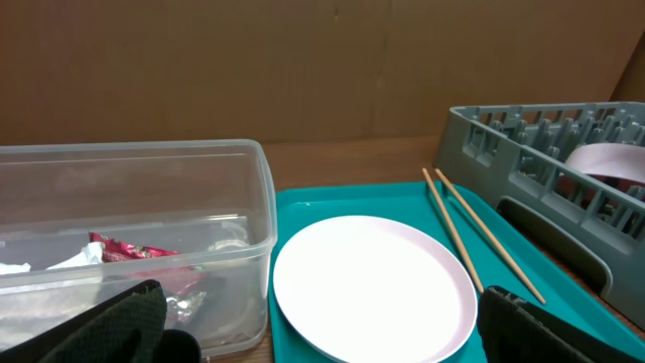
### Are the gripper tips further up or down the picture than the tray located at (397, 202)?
Down.

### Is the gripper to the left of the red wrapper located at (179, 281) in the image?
no

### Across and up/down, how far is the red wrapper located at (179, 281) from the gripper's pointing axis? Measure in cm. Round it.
Left by 9 cm and down by 7 cm.

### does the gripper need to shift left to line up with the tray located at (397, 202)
no

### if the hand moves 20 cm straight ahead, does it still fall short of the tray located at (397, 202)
yes

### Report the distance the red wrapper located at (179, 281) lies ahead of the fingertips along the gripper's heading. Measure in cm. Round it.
Approximately 8 cm.

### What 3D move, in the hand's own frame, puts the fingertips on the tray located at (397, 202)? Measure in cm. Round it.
Right by 10 cm, down by 16 cm and forward by 33 cm.

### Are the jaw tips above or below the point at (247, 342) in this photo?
Above.

